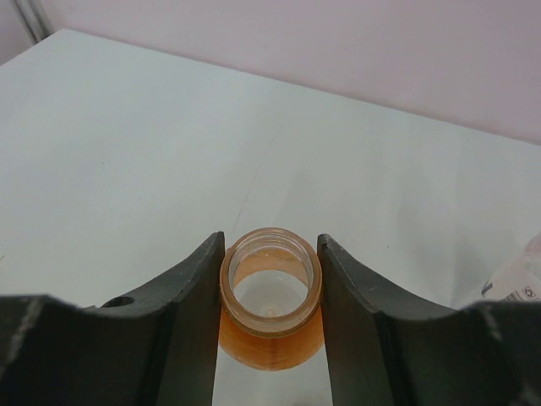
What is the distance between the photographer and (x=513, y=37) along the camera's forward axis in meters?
0.37

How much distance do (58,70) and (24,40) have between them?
0.15 meters

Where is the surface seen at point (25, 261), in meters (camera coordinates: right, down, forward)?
(-0.230, 0.052, 0.302)

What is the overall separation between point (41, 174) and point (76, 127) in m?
0.08

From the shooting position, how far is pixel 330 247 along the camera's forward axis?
12.4 cm

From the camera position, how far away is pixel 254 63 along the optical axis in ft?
1.65

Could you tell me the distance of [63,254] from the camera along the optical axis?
30.9 cm

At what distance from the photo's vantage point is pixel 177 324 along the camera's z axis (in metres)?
0.07

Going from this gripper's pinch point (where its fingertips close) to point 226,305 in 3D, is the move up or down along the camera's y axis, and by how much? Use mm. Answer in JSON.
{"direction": "down", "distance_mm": 21}

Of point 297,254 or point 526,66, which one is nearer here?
point 297,254

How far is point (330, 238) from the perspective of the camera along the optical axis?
135 mm

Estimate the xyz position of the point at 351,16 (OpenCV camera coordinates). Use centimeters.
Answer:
(9.6, -23.6, 40.9)

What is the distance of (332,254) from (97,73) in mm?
518

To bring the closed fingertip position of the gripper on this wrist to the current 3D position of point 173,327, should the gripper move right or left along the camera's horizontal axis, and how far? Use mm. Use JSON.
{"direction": "left", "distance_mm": 21}

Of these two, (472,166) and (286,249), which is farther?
(472,166)

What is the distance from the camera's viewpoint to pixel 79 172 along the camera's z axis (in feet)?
1.22

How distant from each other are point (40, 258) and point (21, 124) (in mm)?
212

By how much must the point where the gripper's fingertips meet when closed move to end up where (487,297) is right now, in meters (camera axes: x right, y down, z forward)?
(0.158, 0.051, 0.091)

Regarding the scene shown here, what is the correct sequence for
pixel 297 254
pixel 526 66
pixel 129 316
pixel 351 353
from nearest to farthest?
pixel 129 316
pixel 351 353
pixel 297 254
pixel 526 66

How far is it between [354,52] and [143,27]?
0.33 metres

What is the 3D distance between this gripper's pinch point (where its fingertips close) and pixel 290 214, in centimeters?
20.5

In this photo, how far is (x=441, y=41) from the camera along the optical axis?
0.40 m

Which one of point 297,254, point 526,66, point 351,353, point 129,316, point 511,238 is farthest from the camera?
point 526,66

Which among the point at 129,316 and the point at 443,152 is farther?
the point at 443,152

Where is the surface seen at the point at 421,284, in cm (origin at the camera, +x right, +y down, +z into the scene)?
(13.9, 7.5, 31.2)

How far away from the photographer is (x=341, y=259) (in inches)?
4.37

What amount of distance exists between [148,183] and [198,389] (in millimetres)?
309
